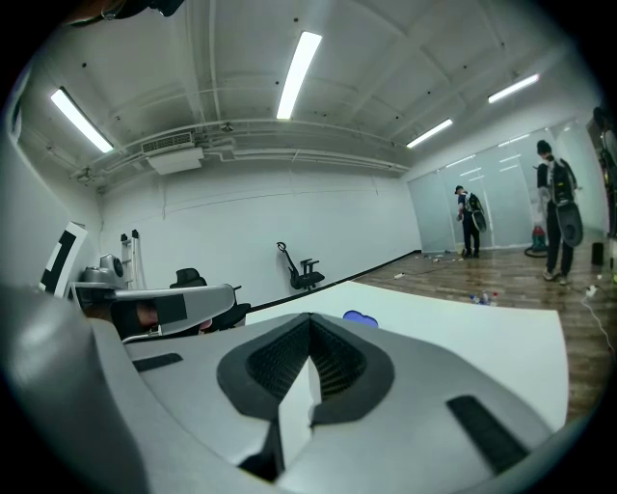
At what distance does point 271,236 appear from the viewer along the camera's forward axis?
8.537 feet

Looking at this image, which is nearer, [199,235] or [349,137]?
[199,235]

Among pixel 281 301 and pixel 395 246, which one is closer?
pixel 281 301

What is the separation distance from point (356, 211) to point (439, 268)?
83.76 inches

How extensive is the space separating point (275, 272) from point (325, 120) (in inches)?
134.09

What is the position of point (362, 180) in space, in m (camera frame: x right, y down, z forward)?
(1.298, -1.610, 3.451)

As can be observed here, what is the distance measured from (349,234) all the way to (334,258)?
639mm

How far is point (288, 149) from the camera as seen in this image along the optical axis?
88.20 inches

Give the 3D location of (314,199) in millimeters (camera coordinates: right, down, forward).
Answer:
(74, -928, 2955)

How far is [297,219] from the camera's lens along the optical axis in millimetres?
2794

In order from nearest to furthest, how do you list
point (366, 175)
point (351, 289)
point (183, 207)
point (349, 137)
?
point (351, 289), point (183, 207), point (349, 137), point (366, 175)

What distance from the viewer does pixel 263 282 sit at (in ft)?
8.149

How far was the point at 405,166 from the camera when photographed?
3505 mm

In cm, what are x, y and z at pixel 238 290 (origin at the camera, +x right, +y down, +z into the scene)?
(-126.7, 82.3, 232.7)

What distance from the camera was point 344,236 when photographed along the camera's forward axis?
122.26 inches

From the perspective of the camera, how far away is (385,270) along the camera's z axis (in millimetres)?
3105

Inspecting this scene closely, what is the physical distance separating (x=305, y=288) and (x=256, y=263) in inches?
37.50

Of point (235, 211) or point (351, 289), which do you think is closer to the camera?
point (351, 289)

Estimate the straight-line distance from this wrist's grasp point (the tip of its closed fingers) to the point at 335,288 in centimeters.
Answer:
68.2

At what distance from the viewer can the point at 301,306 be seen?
62.0 centimetres

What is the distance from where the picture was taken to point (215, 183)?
7.605 ft

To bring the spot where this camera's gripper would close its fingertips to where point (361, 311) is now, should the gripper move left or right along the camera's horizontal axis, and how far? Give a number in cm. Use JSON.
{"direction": "right", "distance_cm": 17.8}

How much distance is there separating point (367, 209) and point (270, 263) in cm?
258.1

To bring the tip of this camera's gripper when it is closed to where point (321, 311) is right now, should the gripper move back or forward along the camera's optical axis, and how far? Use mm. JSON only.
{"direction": "forward", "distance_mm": 428}

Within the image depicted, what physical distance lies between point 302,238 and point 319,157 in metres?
1.645

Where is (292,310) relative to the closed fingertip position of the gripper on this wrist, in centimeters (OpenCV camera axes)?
(-7.3, 23.2, 48.5)

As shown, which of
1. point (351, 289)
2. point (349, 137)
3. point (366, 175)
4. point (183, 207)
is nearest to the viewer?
point (351, 289)
